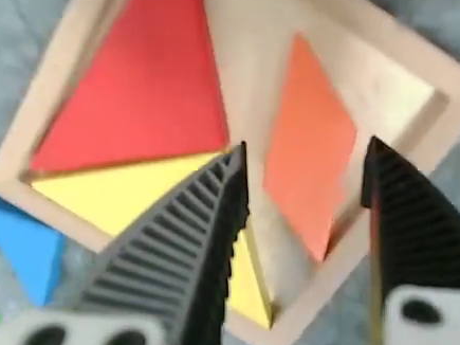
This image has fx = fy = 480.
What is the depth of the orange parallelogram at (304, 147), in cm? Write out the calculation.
True size ≈ 2.6 cm
Endpoints: (271, 140), (350, 157)
Size in pixels = √((350 - 271)² + (157 - 140)²) = 81 px
Distance from the camera = focal length · true size / size in pixels = 480 · 2.6 / 81 = 15.4 cm
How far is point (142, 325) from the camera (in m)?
0.070
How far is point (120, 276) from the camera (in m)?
0.084
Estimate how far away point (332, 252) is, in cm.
15.9
